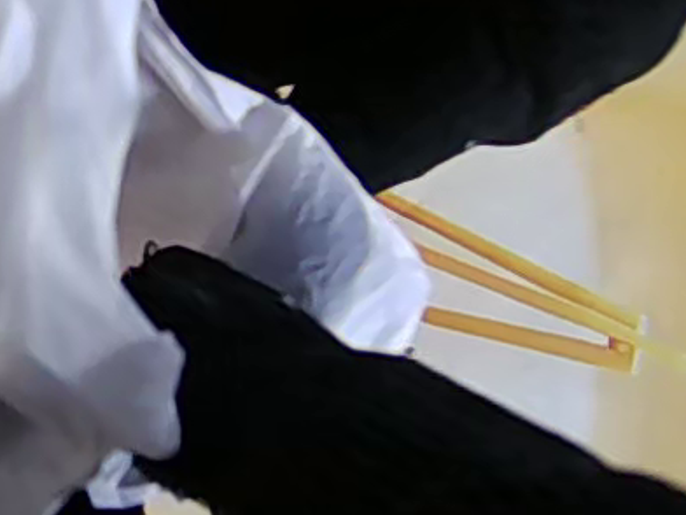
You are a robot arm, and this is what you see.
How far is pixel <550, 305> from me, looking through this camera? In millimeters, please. approximately 559 mm
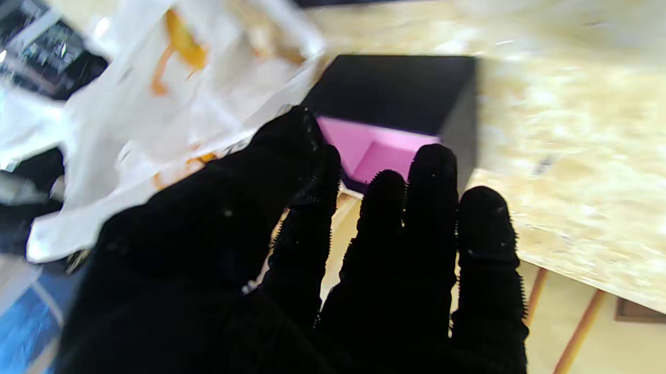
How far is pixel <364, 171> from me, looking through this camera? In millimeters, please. approximately 348 mm
